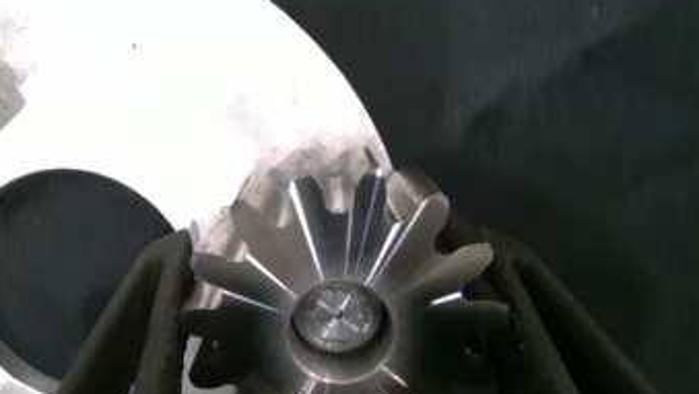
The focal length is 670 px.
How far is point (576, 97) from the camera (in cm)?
12.4
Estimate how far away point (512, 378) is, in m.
0.10
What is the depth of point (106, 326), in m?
0.10
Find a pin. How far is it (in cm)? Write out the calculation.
Pixel: (337, 320)
Endpoints: (293, 318), (382, 318)
Size in pixels = 382 - 293 = 89 px
Actual size ~ 1.3 cm
Distance = focal length * actual size / size in pixels = 670 * 1.3 / 89 = 9.8 cm
